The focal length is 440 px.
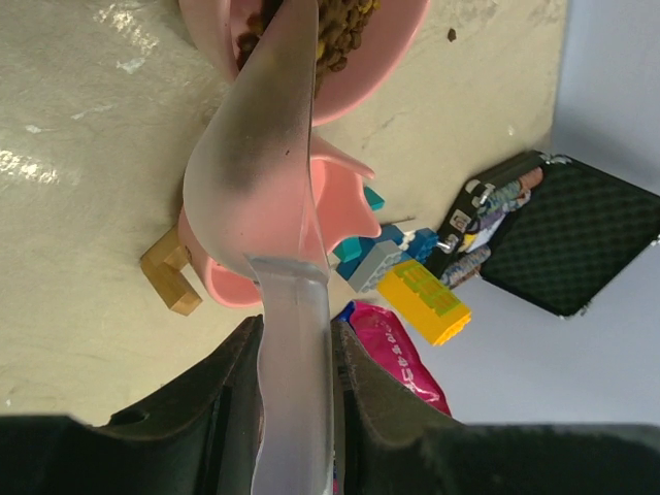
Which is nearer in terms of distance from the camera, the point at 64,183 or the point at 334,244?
the point at 64,183

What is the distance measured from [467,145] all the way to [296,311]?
475mm

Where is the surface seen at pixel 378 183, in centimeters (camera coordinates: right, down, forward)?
(4.9, -6.5, 45.1)

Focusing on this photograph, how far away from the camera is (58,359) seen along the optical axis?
29.9cm

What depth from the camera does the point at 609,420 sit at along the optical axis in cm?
85.0

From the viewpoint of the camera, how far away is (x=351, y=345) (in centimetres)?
11.5

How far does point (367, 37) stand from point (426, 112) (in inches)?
7.47

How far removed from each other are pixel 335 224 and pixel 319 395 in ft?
0.742

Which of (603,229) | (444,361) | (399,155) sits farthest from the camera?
(444,361)

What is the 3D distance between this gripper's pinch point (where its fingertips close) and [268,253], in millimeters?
30

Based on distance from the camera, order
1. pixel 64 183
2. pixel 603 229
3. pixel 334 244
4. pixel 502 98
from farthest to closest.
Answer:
pixel 603 229, pixel 502 98, pixel 334 244, pixel 64 183

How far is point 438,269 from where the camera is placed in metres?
0.713

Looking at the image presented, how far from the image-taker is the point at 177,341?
39.1 cm

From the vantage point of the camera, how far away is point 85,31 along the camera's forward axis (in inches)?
7.13

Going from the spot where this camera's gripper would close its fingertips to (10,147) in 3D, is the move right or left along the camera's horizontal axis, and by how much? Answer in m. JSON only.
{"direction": "left", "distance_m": 0.130}

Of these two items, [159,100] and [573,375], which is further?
[573,375]

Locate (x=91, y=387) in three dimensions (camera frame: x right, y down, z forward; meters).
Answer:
(-0.191, 0.112, 0.348)

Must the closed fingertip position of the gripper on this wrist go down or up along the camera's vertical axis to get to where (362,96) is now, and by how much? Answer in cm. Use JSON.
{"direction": "up", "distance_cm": 10.8}

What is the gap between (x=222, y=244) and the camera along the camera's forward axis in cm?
13.0

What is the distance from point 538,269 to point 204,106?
791 millimetres

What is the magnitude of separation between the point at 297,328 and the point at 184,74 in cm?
16.2

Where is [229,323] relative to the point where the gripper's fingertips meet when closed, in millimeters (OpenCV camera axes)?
(-88, 49, 283)

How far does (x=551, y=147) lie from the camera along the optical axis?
0.809 meters

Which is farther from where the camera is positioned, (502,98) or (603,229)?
(603,229)

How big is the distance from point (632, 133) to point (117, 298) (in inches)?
27.74

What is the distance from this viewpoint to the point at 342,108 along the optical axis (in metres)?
0.240

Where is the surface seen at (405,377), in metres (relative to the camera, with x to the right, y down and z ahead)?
(0.101, 0.175, 0.594)
